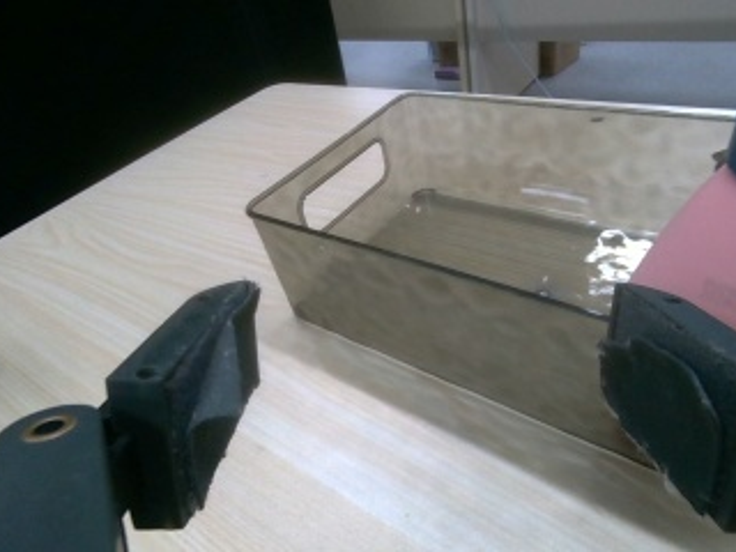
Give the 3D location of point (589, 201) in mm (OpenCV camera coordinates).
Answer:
(137, -46, 302)

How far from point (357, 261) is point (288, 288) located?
0.254ft

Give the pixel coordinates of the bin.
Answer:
[438,265]

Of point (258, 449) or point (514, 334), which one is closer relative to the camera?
point (514, 334)

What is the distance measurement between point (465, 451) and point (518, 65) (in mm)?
1976

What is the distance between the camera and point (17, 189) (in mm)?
904

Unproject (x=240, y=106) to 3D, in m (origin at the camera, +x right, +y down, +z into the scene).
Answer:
(-0.157, -0.209, 0.623)

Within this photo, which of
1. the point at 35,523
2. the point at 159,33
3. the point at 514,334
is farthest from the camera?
the point at 159,33

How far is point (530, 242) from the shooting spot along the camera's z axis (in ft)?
1.014

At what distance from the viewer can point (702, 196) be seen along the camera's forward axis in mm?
147

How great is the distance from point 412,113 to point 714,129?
0.177 m

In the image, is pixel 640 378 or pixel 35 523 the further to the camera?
pixel 640 378

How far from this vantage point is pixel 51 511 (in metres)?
0.050

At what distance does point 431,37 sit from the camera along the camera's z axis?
1743 millimetres

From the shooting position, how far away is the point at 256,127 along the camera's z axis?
0.558 meters

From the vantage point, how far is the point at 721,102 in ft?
5.600

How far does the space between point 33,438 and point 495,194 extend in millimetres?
319

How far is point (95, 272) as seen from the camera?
39.2 cm
